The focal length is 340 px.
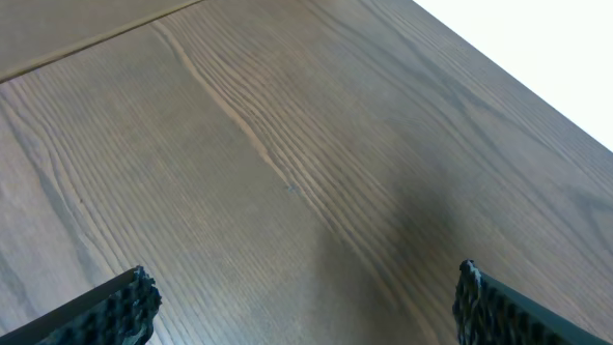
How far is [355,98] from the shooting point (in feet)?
1.348

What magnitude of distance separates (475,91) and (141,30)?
0.437 metres

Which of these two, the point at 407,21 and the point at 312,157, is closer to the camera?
the point at 312,157

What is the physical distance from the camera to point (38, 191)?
315 mm

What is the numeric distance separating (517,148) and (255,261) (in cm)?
33.7

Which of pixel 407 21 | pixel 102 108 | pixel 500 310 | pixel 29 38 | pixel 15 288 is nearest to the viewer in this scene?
pixel 500 310

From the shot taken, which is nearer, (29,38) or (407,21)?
(29,38)

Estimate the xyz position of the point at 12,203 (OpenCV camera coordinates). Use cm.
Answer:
(-27.0, 2.9, 30.7)

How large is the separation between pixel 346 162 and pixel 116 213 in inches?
9.21

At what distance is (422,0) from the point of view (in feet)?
1.664

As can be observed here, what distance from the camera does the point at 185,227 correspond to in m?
0.316

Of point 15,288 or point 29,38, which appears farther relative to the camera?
point 29,38

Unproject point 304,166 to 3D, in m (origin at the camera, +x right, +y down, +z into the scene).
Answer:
(-0.002, -0.007, 0.360)

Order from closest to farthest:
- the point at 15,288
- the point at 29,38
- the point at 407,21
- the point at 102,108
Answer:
the point at 15,288 < the point at 102,108 < the point at 29,38 < the point at 407,21

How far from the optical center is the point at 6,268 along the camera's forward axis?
11.15 inches

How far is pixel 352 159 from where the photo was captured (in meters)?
0.371

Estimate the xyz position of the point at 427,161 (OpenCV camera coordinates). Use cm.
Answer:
(13.8, -1.3, 38.2)

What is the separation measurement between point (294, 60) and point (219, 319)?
30.8cm

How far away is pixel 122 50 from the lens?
1.319 feet

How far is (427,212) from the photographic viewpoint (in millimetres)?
353

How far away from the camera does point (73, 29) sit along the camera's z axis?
0.405 metres

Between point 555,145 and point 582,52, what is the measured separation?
0.112m

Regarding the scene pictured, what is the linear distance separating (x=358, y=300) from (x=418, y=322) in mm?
57
